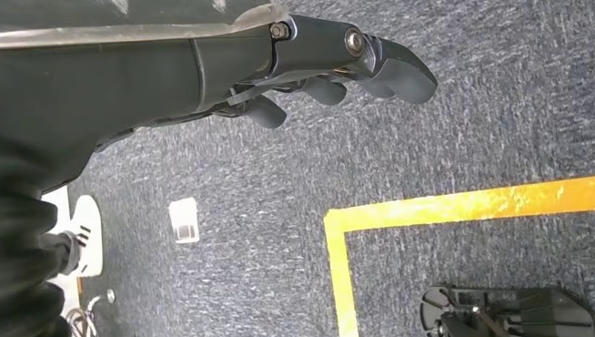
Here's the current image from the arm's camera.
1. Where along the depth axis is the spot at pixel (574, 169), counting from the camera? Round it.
0.56m
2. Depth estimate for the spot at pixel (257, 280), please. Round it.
0.97m
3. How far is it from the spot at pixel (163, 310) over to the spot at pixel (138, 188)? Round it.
0.40m
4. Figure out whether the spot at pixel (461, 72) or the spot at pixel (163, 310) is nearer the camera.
The spot at pixel (461, 72)
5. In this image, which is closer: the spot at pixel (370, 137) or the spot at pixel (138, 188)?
The spot at pixel (370, 137)
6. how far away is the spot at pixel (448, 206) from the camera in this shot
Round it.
0.68m
